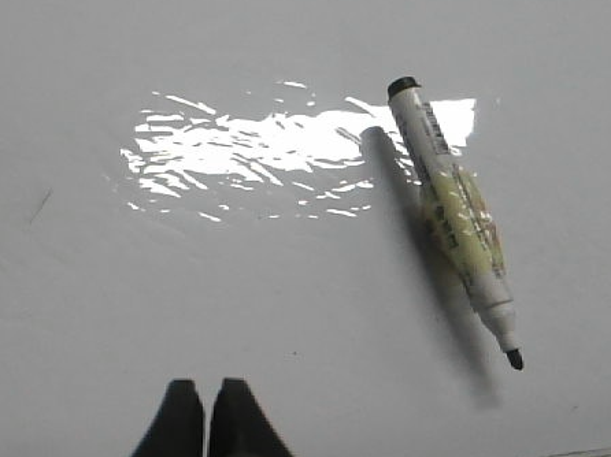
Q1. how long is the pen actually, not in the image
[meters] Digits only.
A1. 0.121

